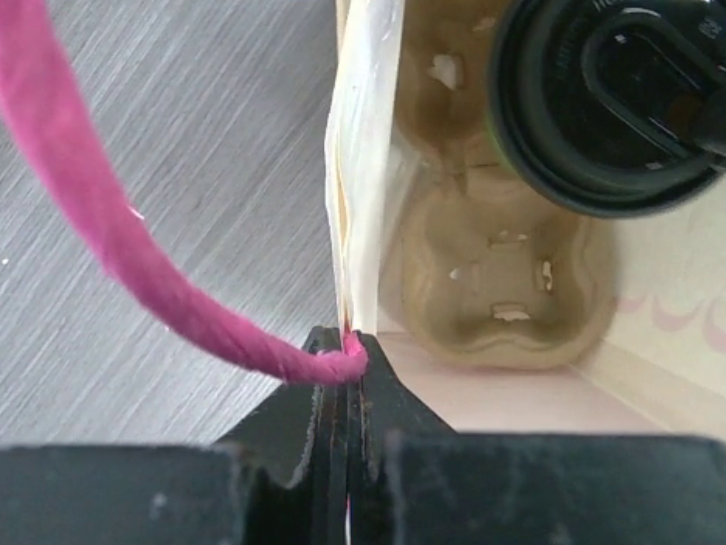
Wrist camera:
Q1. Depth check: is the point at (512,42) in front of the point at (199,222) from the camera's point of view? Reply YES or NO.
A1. YES

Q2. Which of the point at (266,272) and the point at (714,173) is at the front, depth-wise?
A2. Pretty sure it's the point at (714,173).

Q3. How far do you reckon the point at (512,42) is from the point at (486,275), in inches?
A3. ~6.7 in

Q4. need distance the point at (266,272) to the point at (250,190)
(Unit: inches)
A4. Around 2.0 in.

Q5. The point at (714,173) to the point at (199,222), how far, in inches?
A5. The distance is about 10.8 in.

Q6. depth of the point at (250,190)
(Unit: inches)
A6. It's about 14.3 in away.

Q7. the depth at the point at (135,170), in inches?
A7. I'd say 14.0 in.

